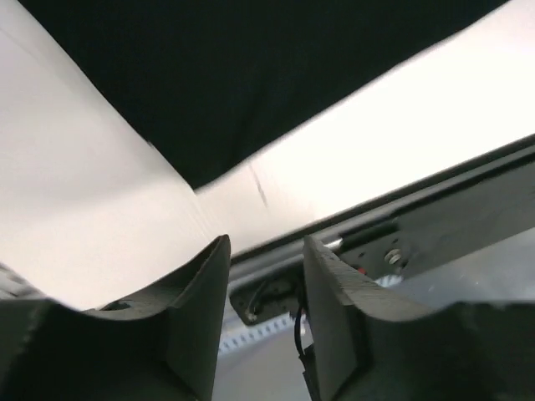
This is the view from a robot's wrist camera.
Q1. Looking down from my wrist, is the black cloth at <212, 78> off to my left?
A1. yes

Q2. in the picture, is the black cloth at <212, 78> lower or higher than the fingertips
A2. higher

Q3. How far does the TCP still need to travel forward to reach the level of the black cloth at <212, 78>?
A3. 5 in

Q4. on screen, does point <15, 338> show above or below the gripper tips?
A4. below

